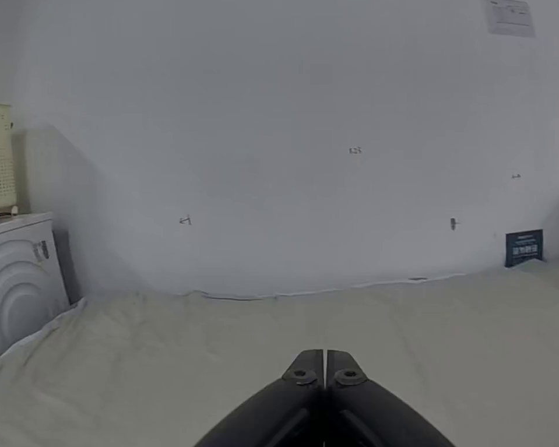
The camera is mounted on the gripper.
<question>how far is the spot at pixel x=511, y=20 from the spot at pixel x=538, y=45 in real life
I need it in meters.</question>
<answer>Estimated: 0.151 m.</answer>
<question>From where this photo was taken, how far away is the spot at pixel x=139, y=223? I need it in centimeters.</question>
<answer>Somewhere near 127.3 cm.</answer>
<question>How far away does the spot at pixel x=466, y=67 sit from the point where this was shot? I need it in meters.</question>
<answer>Roughly 0.973 m from the viewpoint.</answer>
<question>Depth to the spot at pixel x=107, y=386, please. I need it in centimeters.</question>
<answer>The camera is 61.3 cm from the spot at pixel x=107, y=386.</answer>
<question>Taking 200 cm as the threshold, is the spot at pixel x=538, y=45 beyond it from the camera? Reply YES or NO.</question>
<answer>NO</answer>
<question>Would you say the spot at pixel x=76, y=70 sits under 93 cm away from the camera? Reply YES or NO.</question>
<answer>NO</answer>
